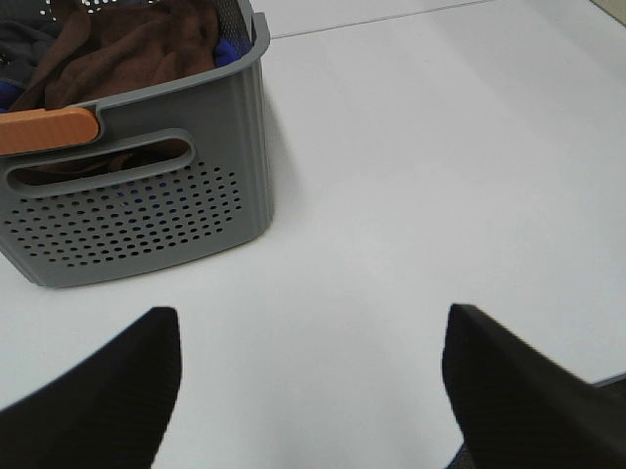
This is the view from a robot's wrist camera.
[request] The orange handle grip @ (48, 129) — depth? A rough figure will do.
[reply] It's about 29 cm away.
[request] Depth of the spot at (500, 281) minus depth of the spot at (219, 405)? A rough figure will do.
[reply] I'd say 6 cm.
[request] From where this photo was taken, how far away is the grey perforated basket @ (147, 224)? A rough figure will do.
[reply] Roughly 39 cm.
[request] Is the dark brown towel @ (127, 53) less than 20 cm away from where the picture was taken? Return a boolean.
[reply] False
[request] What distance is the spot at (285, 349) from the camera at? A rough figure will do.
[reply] It's 39 cm away.
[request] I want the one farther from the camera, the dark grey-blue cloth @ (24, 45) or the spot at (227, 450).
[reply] the dark grey-blue cloth @ (24, 45)
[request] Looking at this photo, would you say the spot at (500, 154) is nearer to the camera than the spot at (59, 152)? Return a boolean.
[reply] False
